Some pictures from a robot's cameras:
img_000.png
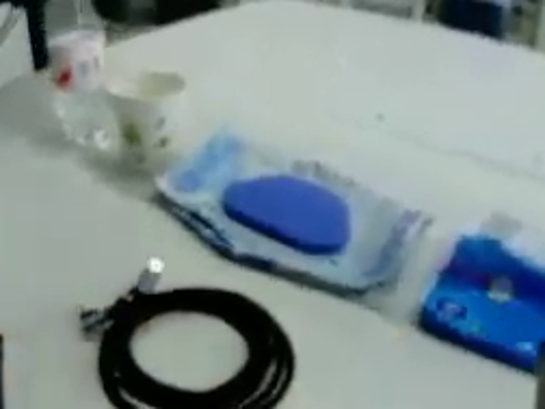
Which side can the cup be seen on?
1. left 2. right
1. left

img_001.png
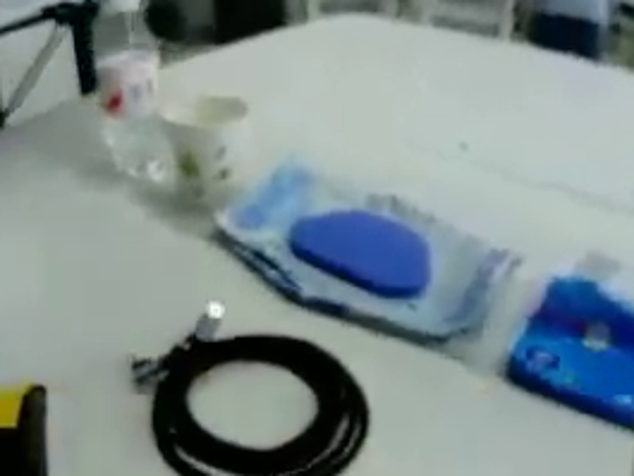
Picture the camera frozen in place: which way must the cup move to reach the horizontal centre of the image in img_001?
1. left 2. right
2. right

